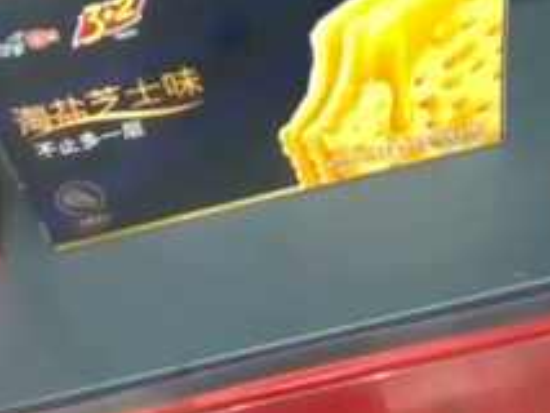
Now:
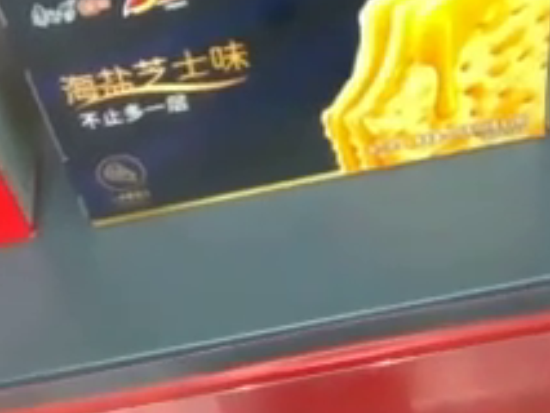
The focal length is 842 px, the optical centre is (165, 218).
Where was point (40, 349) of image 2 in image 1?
[7, 382]
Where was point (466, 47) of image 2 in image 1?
[418, 62]
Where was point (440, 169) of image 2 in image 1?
[399, 179]
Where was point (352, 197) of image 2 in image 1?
[314, 211]
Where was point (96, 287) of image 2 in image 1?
[61, 315]
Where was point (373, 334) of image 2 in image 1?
[337, 354]
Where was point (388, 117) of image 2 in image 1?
[345, 132]
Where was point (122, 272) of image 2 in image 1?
[86, 298]
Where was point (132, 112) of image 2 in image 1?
[88, 140]
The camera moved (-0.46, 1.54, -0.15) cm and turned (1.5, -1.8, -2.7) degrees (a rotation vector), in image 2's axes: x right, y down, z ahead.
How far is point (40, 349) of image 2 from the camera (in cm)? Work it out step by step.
Same point in image 1: (7, 382)
Lens distortion: small
Without the rotation = (7, 382) rotated by (-1.5, 1.8, 2.7) degrees = (25, 397)
Parallax in y = 397 − 349 = 48 px
Pixels from centre = 397 − 218 = 179 px
Depth = (focal length × move down − pixels from centre × move ahead) / parallax = (842 × 1.54 − 179 × (-0.15)) / 48 = (1296.68 − (-26.85)) / 48 = 1323.53 / 48 = 27.6 cm
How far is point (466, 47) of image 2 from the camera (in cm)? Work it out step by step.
Same point in image 1: (418, 62)
Lens distortion: small
Without the rotation = (418, 62) rotated by (-1.5, 1.8, 2.7) degrees = (453, 96)
Parallax in y = 96 − 47 = 49 px
Pixels from centre = 96 − 218 = -122 px
Depth = (focal length × move down − pixels from centre × move ahead) / parallax = (842 × 1.54 − (-122) × (-0.15)) / 49 = (1296.68 − 18.3) / 49 = 1278.38 / 49 = 26.1 cm
